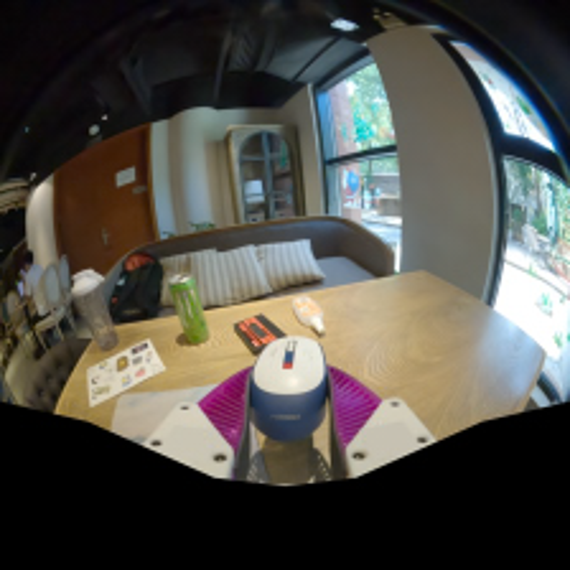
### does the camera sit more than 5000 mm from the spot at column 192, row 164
no

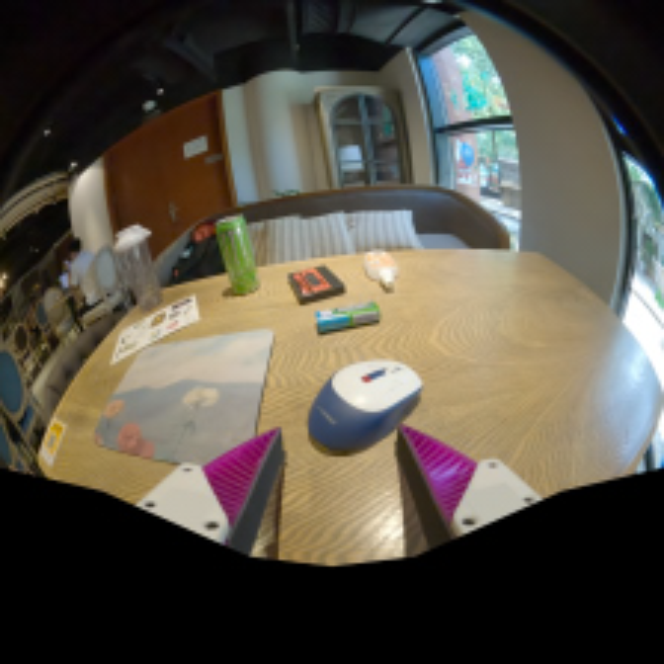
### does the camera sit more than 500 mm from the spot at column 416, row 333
no

